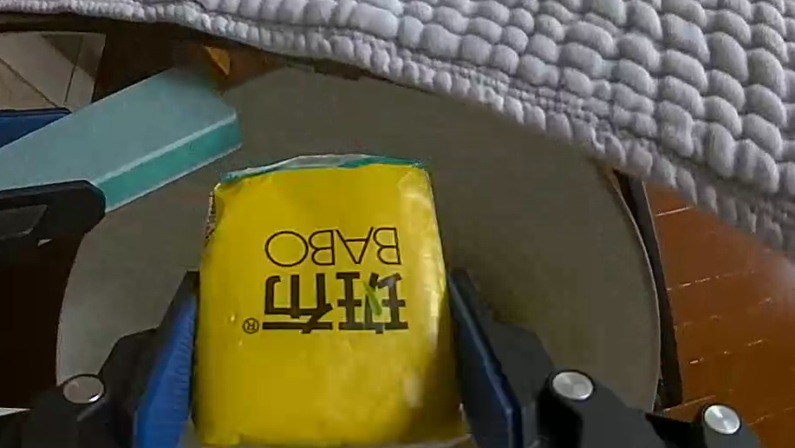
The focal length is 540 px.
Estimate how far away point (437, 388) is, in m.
0.100
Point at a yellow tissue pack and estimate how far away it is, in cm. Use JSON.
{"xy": [322, 327], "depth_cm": 10.4}
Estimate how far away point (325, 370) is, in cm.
9.9
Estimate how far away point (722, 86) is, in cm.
11.2
